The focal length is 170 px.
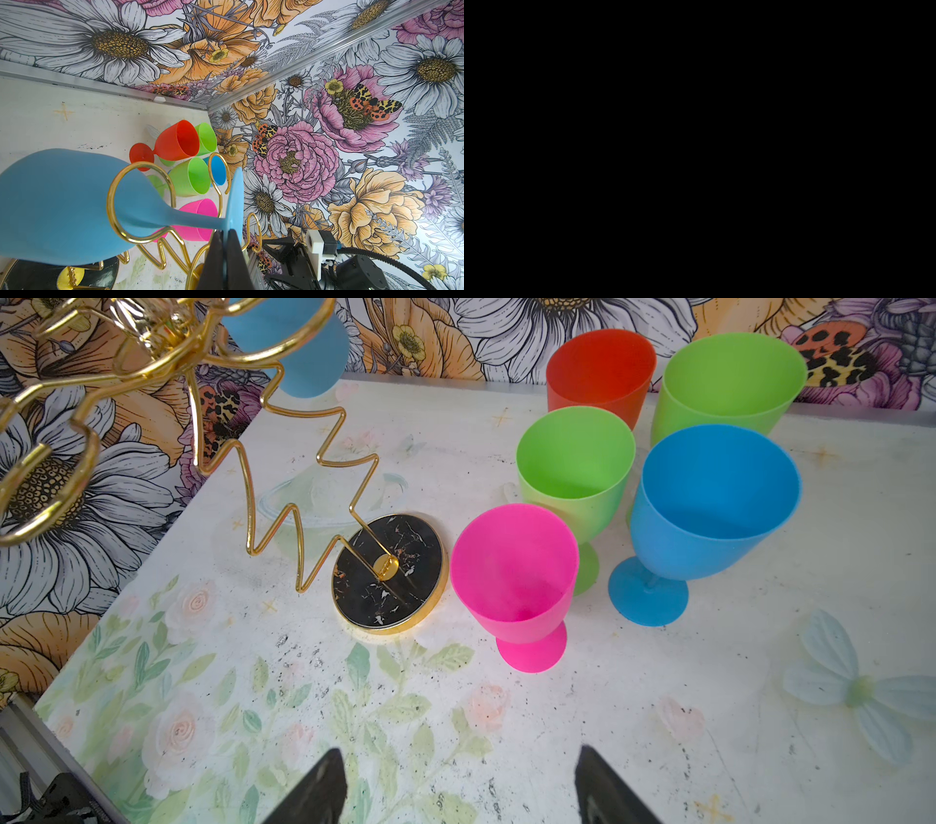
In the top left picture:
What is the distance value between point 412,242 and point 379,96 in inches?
20.17

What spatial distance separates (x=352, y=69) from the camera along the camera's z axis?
2.252 ft

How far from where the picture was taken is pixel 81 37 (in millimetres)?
303

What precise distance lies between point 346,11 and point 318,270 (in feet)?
2.131

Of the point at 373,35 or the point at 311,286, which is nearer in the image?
the point at 311,286

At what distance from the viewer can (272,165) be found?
0.841m

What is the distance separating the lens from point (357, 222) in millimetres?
724

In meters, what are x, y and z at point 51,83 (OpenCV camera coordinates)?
(-0.368, -0.117, 0.336)

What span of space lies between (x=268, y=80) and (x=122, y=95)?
591 millimetres

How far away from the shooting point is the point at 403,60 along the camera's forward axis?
62.6cm

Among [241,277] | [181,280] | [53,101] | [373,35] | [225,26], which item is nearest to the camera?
[241,277]

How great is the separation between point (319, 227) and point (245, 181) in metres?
0.381

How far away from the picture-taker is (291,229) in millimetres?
829

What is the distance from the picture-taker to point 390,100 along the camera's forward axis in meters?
0.649

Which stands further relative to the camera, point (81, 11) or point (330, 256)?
point (330, 256)

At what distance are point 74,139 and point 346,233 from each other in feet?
3.148

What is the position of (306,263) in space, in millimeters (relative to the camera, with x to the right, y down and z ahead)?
(155, 232, 372)

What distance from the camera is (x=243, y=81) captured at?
2.511ft

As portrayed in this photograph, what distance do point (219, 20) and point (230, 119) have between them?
0.538 m

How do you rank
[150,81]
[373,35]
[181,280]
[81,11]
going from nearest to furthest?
[81,11]
[181,280]
[150,81]
[373,35]

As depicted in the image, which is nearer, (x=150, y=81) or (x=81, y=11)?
(x=81, y=11)

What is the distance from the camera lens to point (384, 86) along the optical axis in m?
0.652

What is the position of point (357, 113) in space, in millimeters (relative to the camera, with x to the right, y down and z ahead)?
(489, -116, 691)
